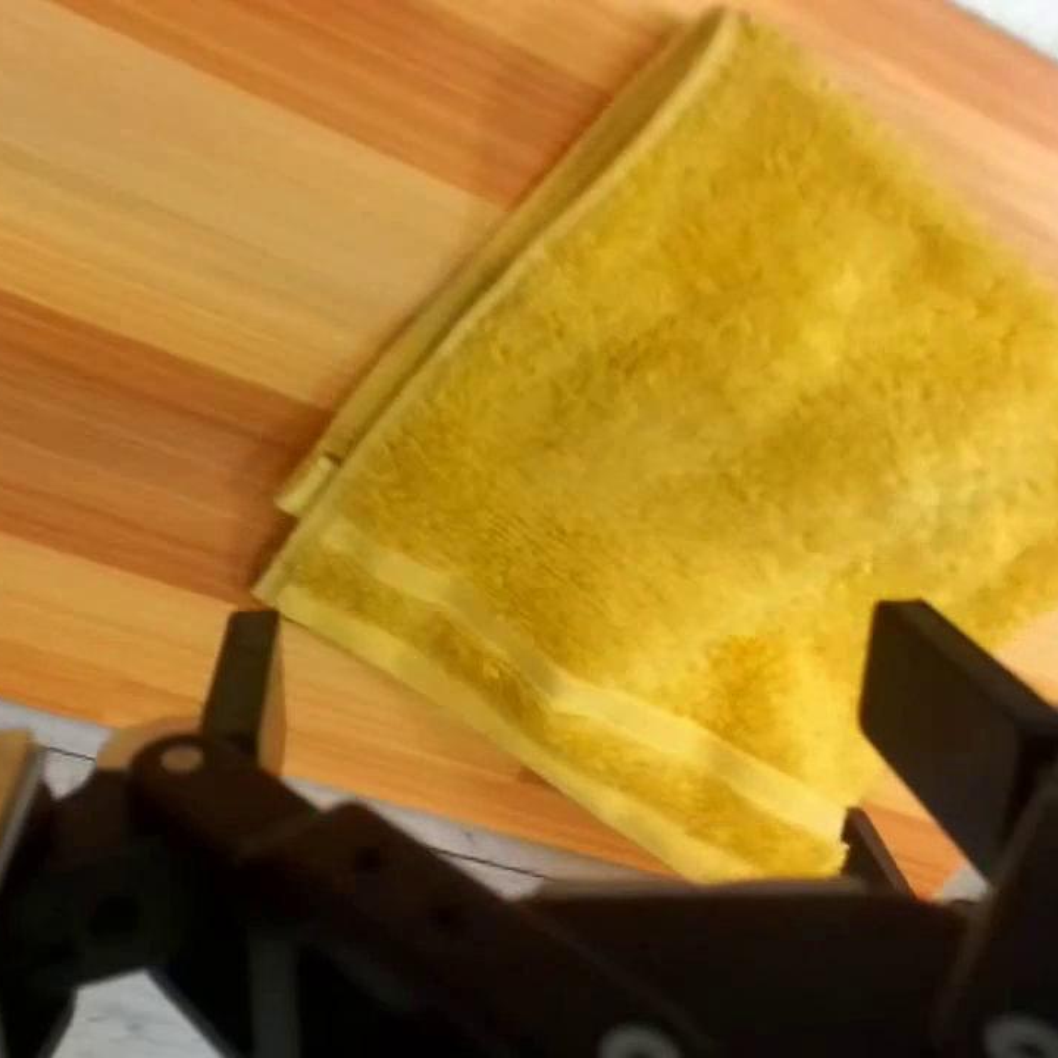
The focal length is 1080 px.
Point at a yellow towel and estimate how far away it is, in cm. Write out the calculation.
Location: (754, 425)
Endpoints: (498, 744), (978, 223)
Span in pixels = √((978 - 498)² + (744 - 223)²) = 708 px
True span ≈ 17.3 cm
Distance from the camera = focal length × true span / span in pixels = 1080 × 17.3 / 708 = 26.4 cm
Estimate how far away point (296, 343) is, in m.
0.24
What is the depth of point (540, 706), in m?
0.29
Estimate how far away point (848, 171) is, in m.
0.23
